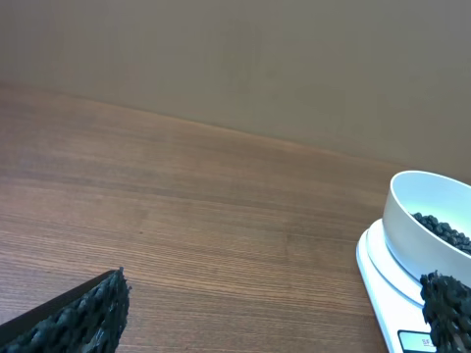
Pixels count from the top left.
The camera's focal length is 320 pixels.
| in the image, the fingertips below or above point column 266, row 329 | above |
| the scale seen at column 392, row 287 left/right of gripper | right |
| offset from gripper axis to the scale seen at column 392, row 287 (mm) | 109 to the right and 166 down |
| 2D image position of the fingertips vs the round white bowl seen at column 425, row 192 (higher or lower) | lower |
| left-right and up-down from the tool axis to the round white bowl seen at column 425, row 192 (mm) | 175 to the right and 117 down |
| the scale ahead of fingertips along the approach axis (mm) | 165 |
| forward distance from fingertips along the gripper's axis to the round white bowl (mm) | 273 |
